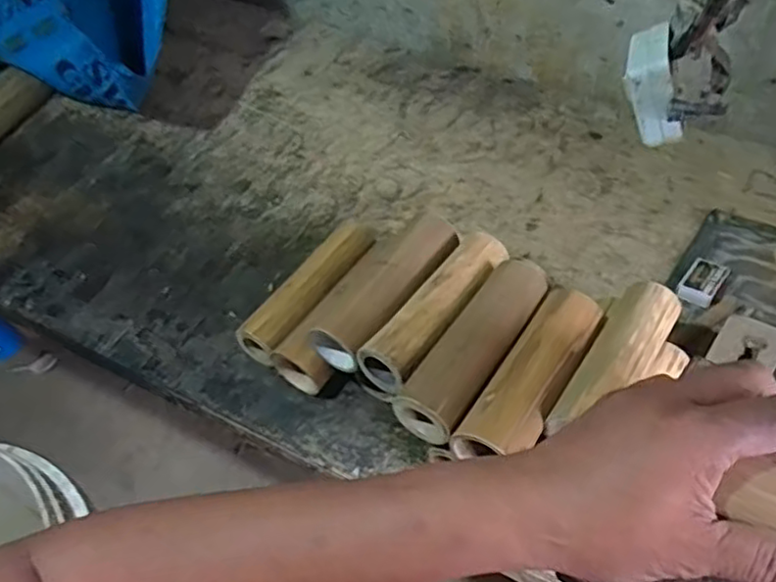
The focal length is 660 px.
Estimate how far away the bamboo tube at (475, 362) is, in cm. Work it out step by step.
Edges: (528, 260), (412, 434)
Physical size: about 18.3 cm
Size in pixels = sqrt((528 - 412)^2 + (434 - 260)^2) = 209 px
Depth = focal length * physical size / size in pixels = 660 * 18.3 / 209 = 57.8 cm
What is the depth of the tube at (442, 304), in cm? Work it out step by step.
Edges: (490, 235), (368, 384)
Physical size: about 18.0 cm
Size in pixels = sqrt((490 - 368)^2 + (384 - 235)^2) = 193 px
Depth = focal length * physical size / size in pixels = 660 * 18.0 / 193 = 61.6 cm
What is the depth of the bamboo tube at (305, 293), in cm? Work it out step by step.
Edges: (361, 224), (249, 357)
Physical size: about 18.6 cm
Size in pixels = sqrt((361 - 249)^2 + (357 - 224)^2) = 174 px
Depth = focal length * physical size / size in pixels = 660 * 18.6 / 174 = 70.6 cm
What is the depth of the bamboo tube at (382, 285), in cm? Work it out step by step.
Edges: (440, 219), (324, 360)
Physical size: about 18.0 cm
Size in pixels = sqrt((440 - 324)^2 + (360 - 219)^2) = 183 px
Depth = focal length * physical size / size in pixels = 660 * 18.0 / 183 = 64.9 cm
